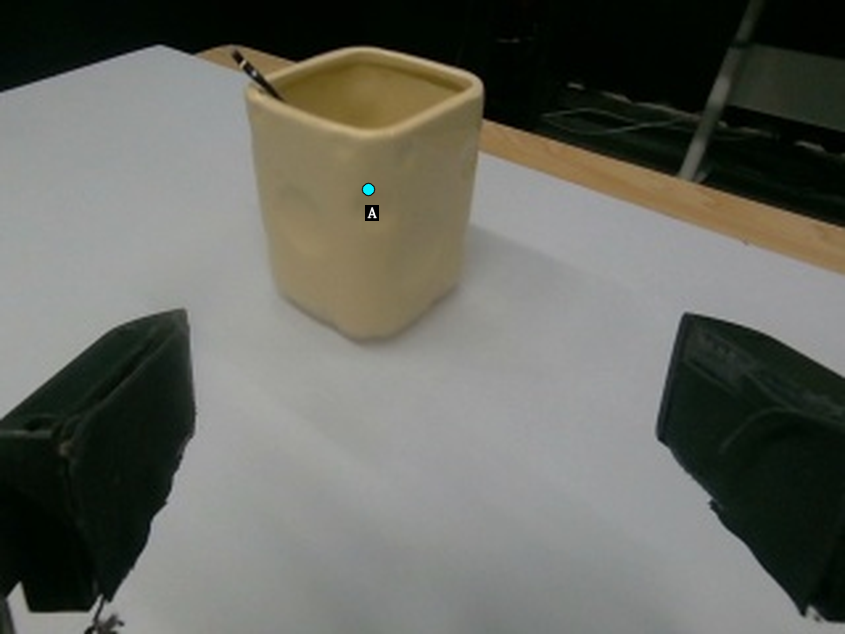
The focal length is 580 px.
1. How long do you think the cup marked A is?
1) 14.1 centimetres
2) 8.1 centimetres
1)
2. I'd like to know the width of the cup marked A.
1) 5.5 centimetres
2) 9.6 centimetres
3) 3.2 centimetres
2)
